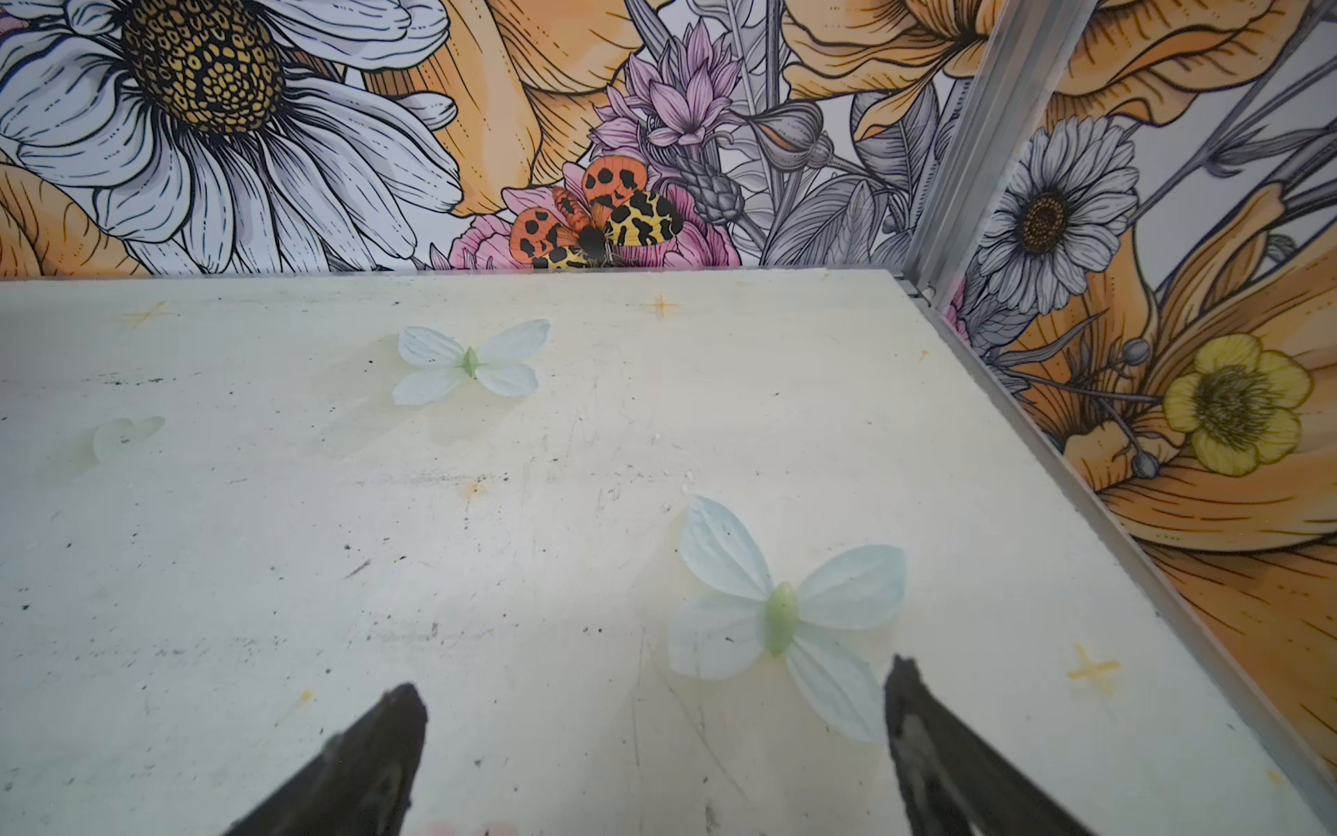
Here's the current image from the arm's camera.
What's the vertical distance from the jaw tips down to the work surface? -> 90mm
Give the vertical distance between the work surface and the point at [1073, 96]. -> 122mm
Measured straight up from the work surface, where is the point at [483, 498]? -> 0mm
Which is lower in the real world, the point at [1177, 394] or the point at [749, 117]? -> the point at [1177, 394]
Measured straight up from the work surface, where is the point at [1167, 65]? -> 145mm
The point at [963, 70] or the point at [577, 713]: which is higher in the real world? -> the point at [963, 70]
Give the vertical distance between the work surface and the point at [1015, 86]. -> 120mm
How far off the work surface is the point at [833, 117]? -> 95mm
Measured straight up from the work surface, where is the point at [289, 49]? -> 134mm
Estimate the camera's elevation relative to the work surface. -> 193mm
